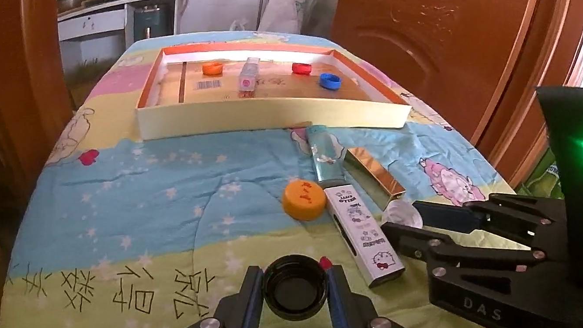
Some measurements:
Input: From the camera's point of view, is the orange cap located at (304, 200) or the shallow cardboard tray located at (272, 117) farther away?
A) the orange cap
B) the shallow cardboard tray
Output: B) the shallow cardboard tray
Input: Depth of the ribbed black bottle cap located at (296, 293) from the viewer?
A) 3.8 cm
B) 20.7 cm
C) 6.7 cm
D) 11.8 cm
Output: D) 11.8 cm
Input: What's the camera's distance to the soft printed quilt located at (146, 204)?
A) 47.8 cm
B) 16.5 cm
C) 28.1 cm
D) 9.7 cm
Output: B) 16.5 cm
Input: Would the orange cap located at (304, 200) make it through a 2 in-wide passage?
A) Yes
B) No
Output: A) Yes
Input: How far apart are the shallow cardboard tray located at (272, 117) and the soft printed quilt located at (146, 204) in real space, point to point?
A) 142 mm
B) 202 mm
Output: A) 142 mm
